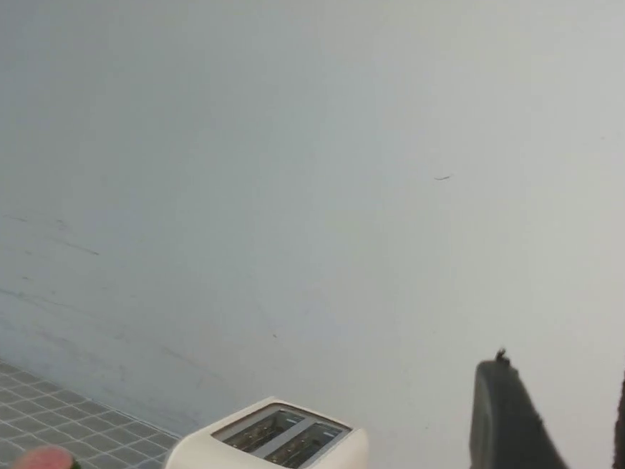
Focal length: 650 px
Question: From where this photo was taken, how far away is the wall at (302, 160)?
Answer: ~89.7 cm

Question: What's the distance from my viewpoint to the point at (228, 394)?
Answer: ~94.6 cm

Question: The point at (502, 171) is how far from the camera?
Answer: ~78.1 cm

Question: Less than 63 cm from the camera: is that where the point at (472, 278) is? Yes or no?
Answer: no

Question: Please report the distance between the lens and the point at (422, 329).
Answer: ~82.3 cm

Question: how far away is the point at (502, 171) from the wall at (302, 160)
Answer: ~26.9 cm

